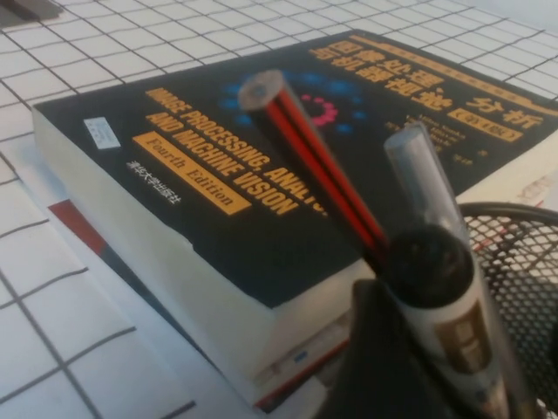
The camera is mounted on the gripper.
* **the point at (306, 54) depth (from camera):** 0.371 metres.
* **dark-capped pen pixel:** (436, 279)
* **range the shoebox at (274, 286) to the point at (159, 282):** No shoebox in this image.
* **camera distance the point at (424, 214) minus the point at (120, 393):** -0.069 metres.
